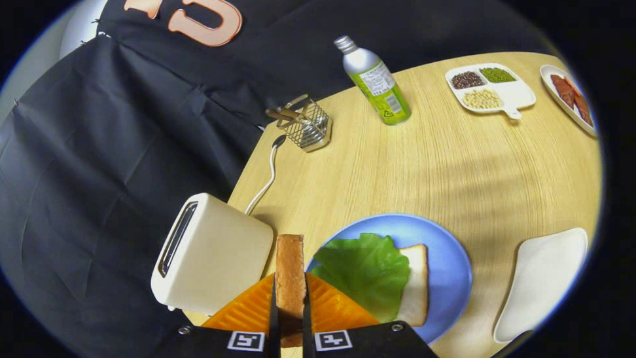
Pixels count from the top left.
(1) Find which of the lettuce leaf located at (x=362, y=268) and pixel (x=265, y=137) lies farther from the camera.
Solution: Pixel (x=265, y=137).
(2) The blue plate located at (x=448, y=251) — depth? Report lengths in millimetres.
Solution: Depth: 179mm.
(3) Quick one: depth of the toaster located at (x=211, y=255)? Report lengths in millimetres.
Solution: Estimated at 266mm.
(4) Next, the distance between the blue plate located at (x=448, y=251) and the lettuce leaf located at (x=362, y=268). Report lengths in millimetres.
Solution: They're about 100mm apart.
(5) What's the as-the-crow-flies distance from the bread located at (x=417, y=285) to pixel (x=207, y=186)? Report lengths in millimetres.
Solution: Close to 949mm.
